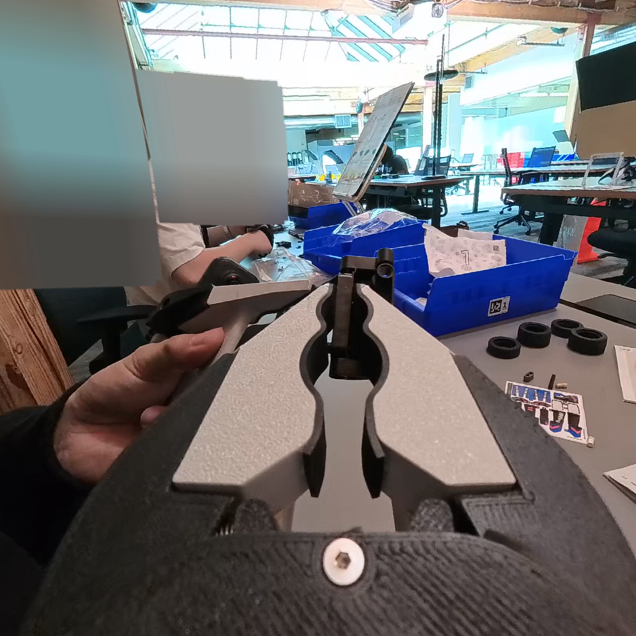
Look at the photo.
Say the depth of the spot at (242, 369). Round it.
I'd estimate 0.09 meters.
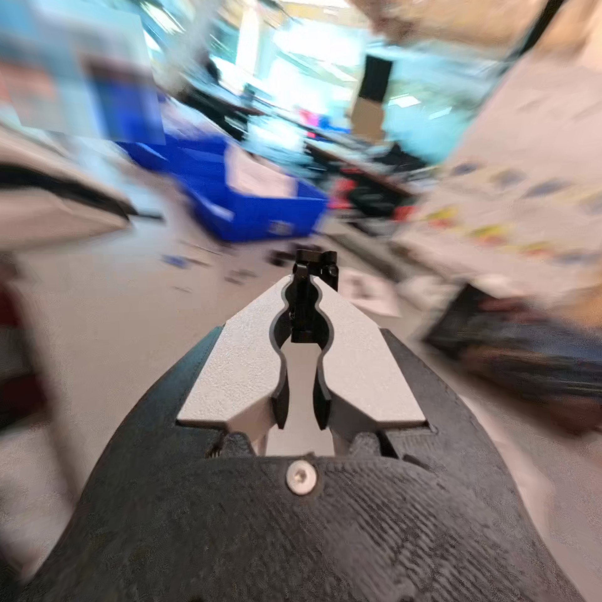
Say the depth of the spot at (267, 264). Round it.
I'd estimate 0.50 meters.
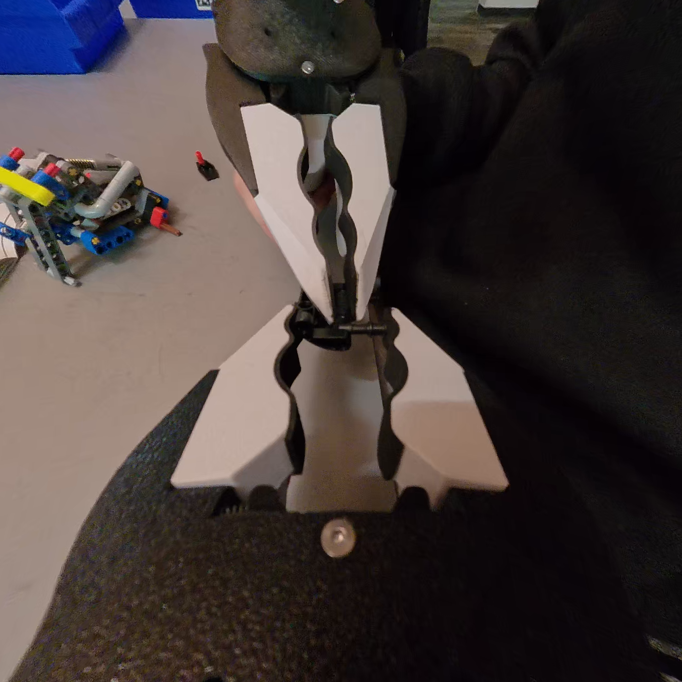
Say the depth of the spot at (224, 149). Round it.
I'd estimate 0.12 meters.
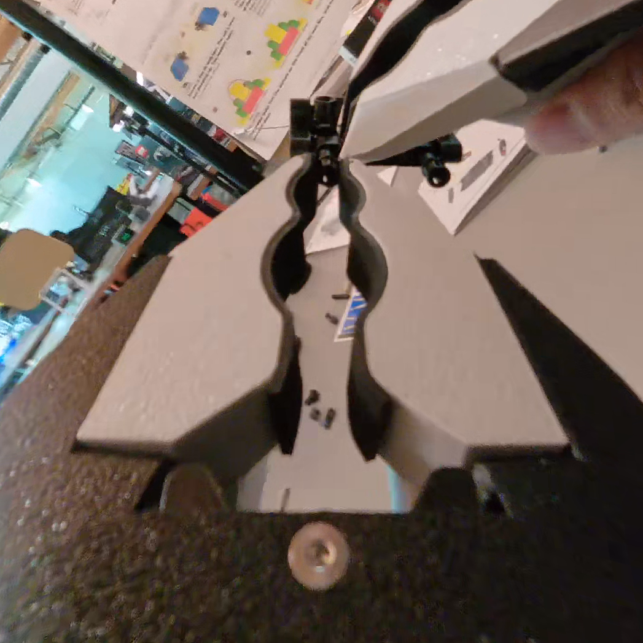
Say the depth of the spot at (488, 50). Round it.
I'd estimate 0.09 meters.
